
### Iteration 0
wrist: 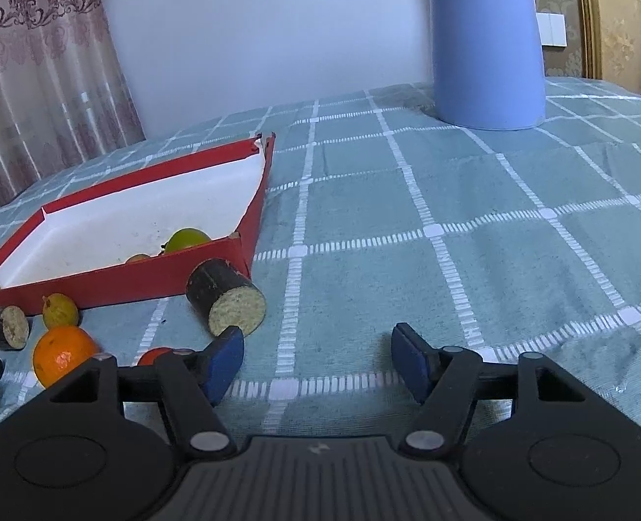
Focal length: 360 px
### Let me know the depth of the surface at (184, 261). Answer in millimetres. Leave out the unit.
207

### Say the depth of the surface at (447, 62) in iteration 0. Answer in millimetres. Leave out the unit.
359


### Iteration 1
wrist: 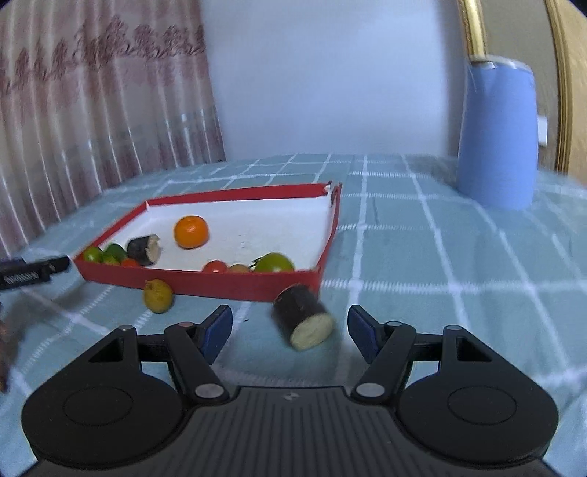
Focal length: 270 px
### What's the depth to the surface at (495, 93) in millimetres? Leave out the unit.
255

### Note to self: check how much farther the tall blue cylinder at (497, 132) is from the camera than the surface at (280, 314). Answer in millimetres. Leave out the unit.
95

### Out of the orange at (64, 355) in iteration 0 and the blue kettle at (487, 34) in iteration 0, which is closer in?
orange

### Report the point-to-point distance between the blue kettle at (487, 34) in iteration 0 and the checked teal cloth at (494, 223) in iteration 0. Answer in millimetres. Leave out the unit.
238

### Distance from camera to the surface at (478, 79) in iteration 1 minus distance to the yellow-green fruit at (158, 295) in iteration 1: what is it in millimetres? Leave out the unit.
46

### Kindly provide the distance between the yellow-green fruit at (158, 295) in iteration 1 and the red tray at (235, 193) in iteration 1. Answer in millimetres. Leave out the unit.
214

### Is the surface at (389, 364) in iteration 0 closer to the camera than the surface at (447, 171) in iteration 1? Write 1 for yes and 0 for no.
1

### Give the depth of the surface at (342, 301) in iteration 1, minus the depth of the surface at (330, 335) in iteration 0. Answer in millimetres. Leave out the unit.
39

